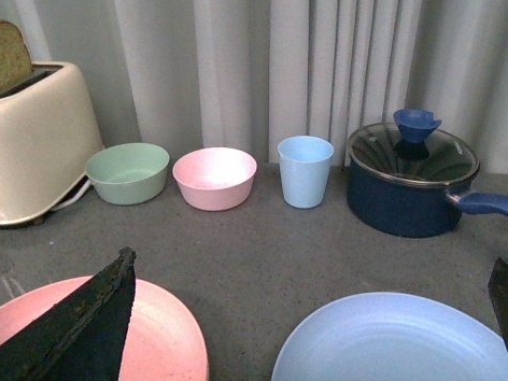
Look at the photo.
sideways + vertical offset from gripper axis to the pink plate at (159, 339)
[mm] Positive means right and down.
-113, 258
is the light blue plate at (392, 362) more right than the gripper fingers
Yes
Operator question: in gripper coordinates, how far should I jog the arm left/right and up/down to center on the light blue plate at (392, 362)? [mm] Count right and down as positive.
98, 271
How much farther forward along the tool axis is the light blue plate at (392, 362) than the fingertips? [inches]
6.8
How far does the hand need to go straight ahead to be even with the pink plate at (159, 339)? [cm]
18.6
